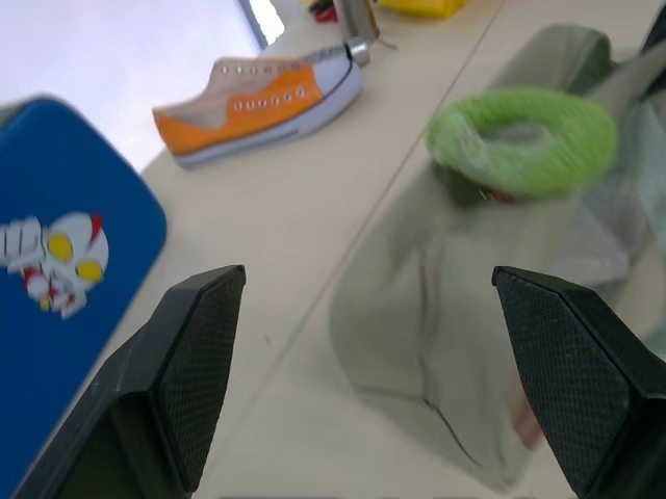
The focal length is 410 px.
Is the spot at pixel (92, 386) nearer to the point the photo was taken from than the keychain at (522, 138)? yep
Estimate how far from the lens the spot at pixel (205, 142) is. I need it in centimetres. It's roughly 51.1 centimetres from the lens.
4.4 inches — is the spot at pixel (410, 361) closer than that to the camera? nope
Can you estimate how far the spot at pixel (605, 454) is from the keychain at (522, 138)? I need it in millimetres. 128 millimetres or so.
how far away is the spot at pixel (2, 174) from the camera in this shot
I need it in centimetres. It's roughly 30.9 centimetres from the lens.
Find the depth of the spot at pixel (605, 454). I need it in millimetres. 63 millimetres.
